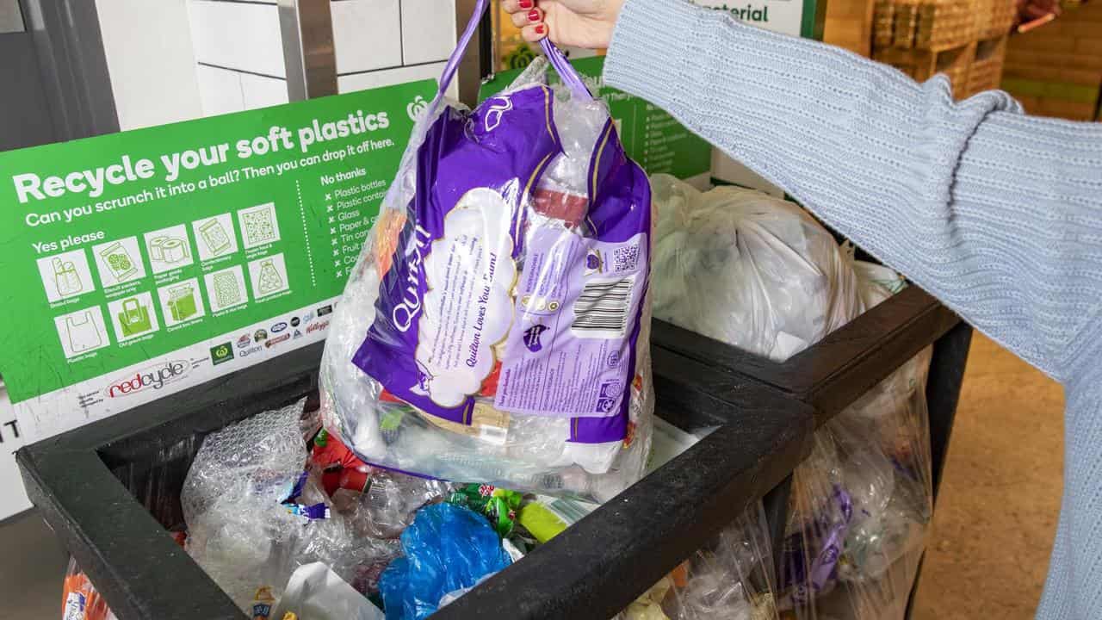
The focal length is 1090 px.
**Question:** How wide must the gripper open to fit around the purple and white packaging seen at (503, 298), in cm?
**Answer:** Somewhere near 29.4 cm.

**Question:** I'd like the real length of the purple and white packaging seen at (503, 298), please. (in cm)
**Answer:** Somewhere around 43.0 cm.

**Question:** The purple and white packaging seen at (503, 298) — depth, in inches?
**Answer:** Its depth is about 40.4 in.

